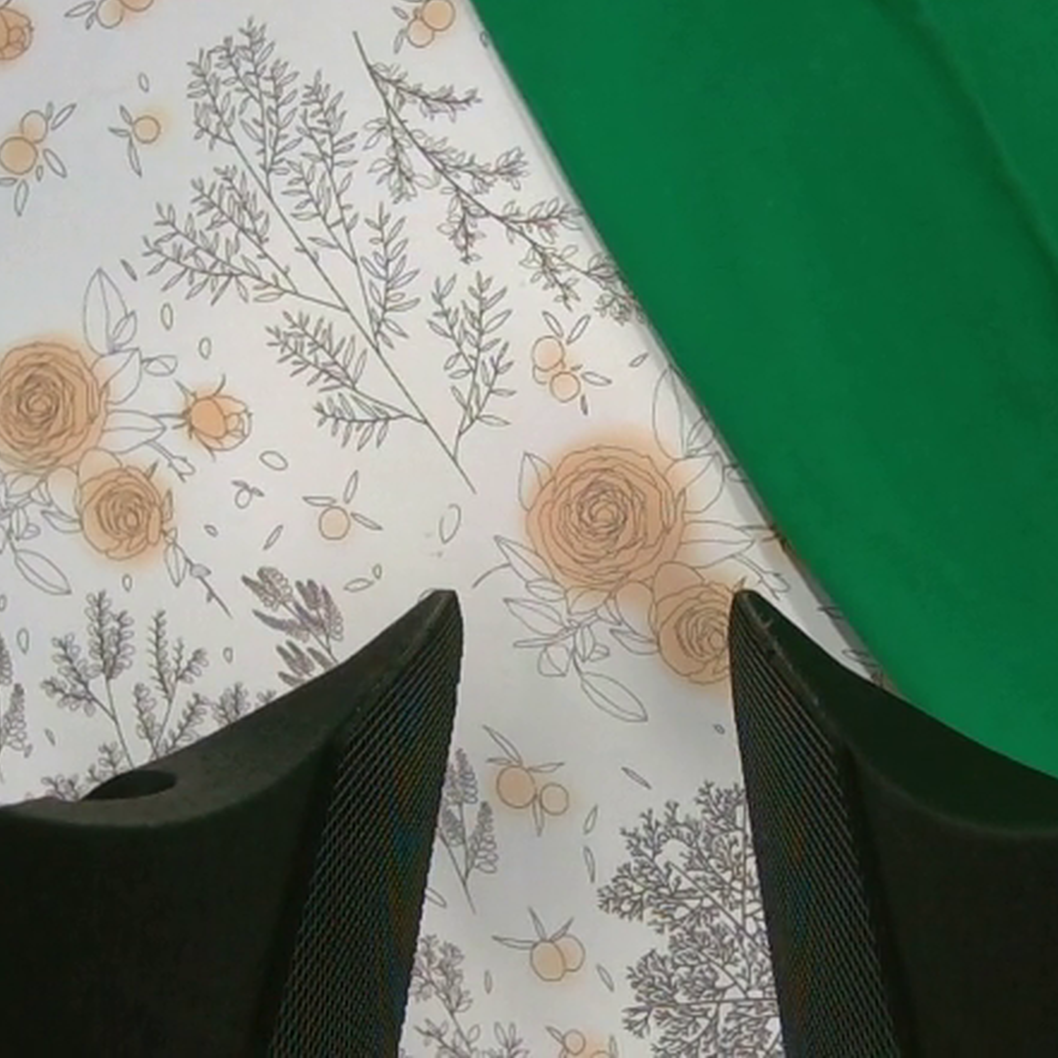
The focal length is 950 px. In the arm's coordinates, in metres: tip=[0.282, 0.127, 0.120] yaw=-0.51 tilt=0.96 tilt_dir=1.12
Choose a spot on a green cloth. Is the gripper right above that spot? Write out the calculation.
Green cloth: at (1008, 291)
Spot straight below the gripper: (635, 595)
Gap right in the picture ≈ 0.098 m
Gap up in the picture ≈ 0.079 m
Picture right, in the arm's axes = (cos(yaw), sin(yaw)) = (cos(-0.51), sin(-0.51)) = (0.873, -0.488)
Picture up, in the arm's axes = (-sin(yaw), cos(yaw)) = (0.488, 0.873)
Move = gap right × picture right + gap up × picture up = 0.098 × (0.873, -0.488) + 0.079 × (0.488, 0.873) = (0.124, 0.021) m
Target = tip + move = (0.282, 0.127) + (0.124, 0.021) = (0.406, 0.148) m
Distance to move = √(0.124² + 0.021²) = 0.126 m
Lined up (within 0.02 m)? 0.126 ≥ 0.02, so no
